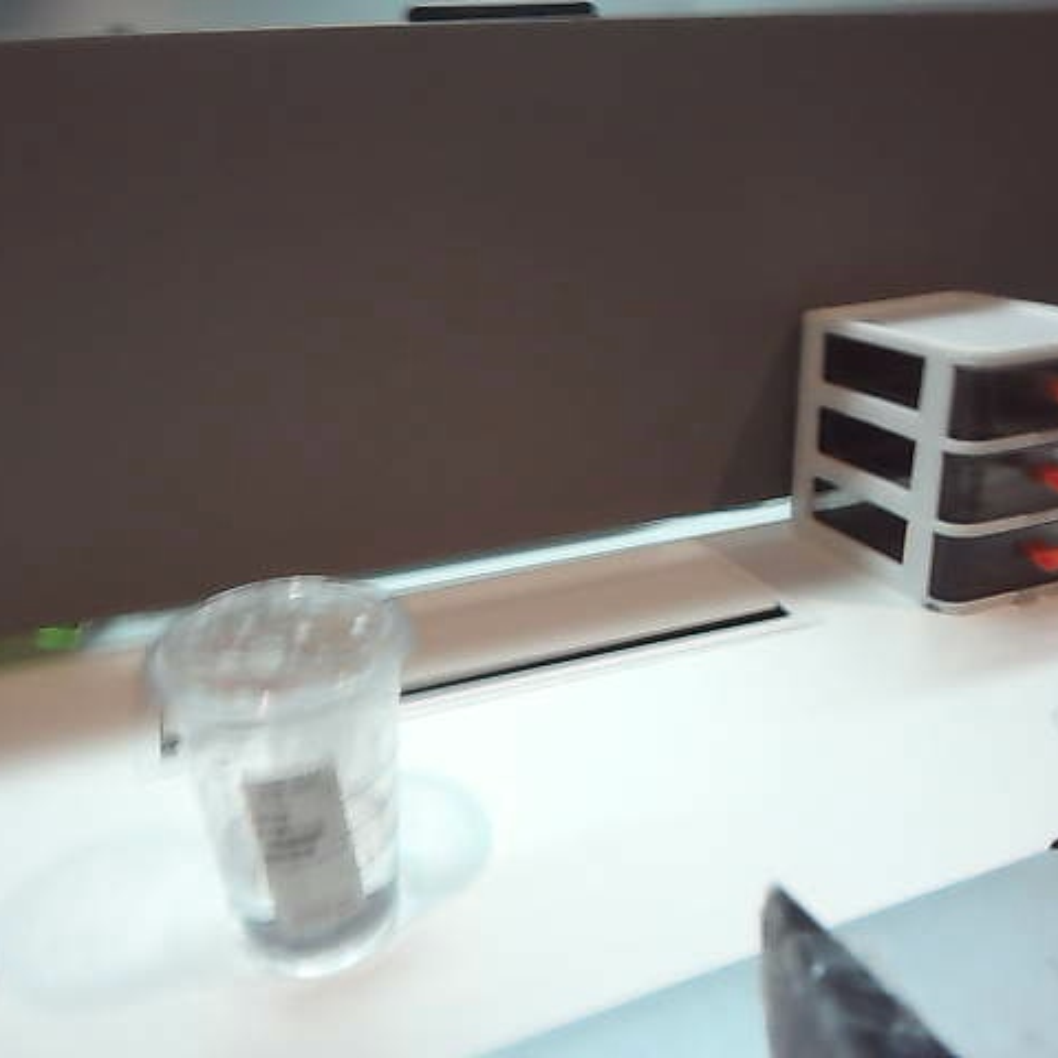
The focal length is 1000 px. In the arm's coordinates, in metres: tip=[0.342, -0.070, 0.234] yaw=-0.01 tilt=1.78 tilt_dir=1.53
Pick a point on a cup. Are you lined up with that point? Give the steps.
Cup: at (285, 761)
Spot straight below the gripper: below the picture
Offset right in the picture ≈ -0.061 m
Offset up in the picture ≈ 0.215 m
Picture right, in the arm's axes = (cos(yaw), sin(yaw)) = (cos(-0.01), sin(-0.01)) = (1.000, -0.010)
Picture up, in the arm's axes = (-sin(yaw), cos(yaw)) = (0.010, 1.000)
Move = offset right · picture right + offset up · picture up = -0.061 · (1.000, -0.010) + 0.215 · (0.010, 1.000) = (-0.059, 0.216) m
Target = tip + move = (0.342, -0.070) + (-0.059, 0.216) = (0.283, 0.146) m
Distance to move = √((-0.059)² + 0.216²) = 0.224 m
Lined up (within 0.02 m)? 0.224 ≥ 0.02, so no
